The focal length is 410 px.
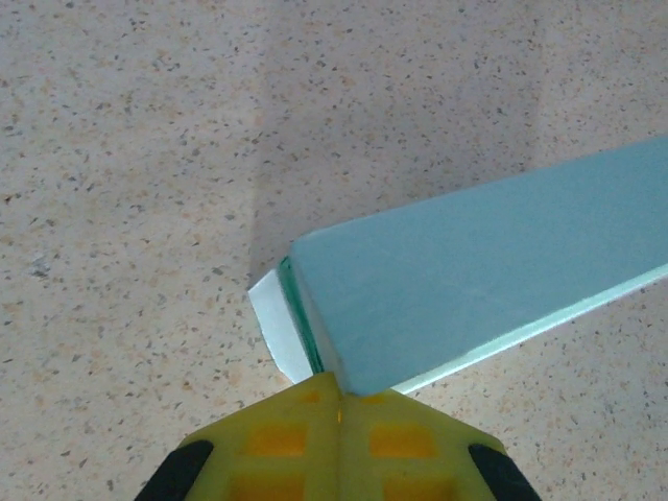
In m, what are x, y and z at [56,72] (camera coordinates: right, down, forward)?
(-0.126, -0.081, 0.183)

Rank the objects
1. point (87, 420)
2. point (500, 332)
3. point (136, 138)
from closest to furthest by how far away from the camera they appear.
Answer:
1. point (500, 332)
2. point (87, 420)
3. point (136, 138)

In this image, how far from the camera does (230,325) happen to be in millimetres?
186

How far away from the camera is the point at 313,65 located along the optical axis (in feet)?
0.714

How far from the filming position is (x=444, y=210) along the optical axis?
10.2 cm

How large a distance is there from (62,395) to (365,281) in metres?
0.150

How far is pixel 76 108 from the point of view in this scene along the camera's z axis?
183 mm

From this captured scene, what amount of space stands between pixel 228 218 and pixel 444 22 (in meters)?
0.178

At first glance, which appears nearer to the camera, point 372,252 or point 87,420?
point 372,252

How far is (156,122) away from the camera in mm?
192

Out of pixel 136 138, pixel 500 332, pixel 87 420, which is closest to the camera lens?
pixel 500 332

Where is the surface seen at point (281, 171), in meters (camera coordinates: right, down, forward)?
(-0.026, -0.039, 0.204)

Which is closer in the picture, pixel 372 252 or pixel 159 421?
pixel 372 252

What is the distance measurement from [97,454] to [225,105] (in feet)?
0.544

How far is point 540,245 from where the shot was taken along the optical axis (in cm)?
9.9

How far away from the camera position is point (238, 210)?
19.5 centimetres

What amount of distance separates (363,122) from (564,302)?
157 millimetres

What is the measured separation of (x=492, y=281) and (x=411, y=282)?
0.061 ft

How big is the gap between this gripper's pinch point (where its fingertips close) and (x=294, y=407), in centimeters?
2.1

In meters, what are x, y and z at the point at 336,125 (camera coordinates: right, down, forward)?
(0.001, -0.066, 0.216)

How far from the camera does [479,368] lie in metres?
0.216

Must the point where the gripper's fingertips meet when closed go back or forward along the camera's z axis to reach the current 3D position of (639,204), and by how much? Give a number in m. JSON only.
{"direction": "forward", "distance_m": 0.018}

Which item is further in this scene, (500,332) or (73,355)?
(73,355)

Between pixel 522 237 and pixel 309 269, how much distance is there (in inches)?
2.09

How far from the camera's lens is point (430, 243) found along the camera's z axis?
0.096m

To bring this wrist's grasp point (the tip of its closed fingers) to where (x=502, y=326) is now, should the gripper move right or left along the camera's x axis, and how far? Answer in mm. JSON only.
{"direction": "right", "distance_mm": 34}

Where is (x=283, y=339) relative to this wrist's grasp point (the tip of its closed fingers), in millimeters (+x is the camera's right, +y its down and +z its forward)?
(-19, -3, 48)
